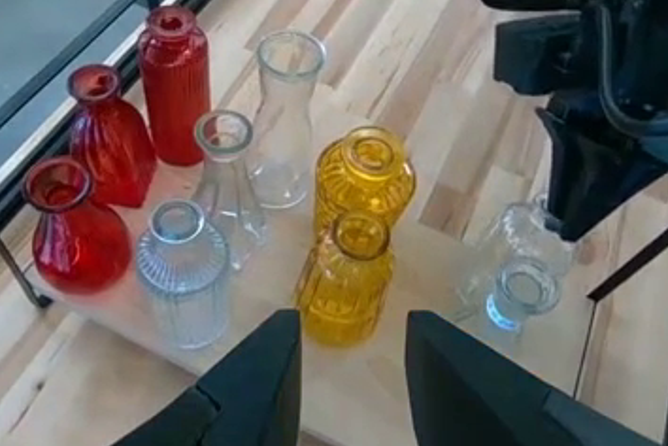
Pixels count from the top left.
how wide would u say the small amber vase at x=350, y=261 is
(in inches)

2.2in

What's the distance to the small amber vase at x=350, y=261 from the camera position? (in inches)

14.7in

